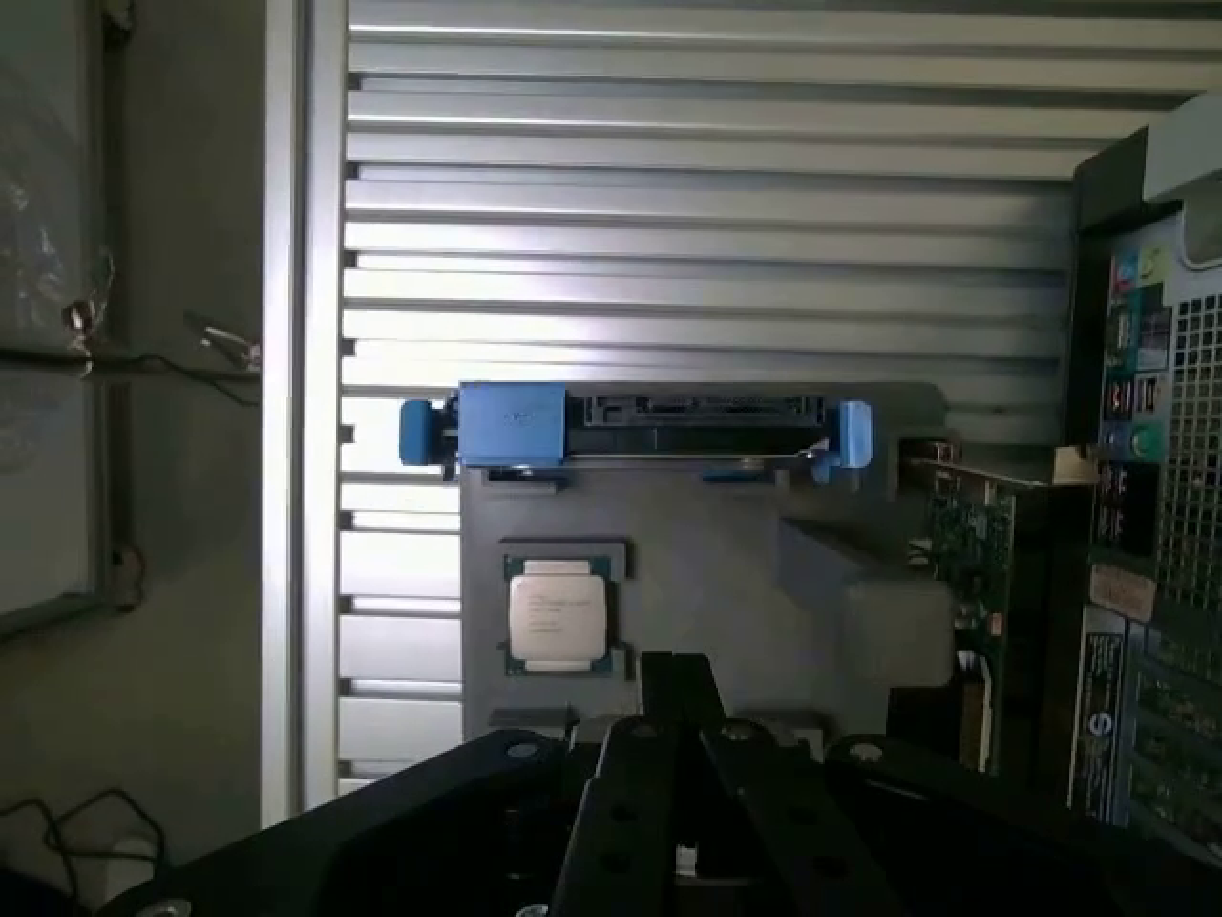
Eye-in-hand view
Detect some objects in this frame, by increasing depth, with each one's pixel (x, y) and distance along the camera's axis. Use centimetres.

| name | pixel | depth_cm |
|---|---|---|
| blue and black bracket | [531, 426] | 18.4 |
| green circuit board | [970, 530] | 27.9 |

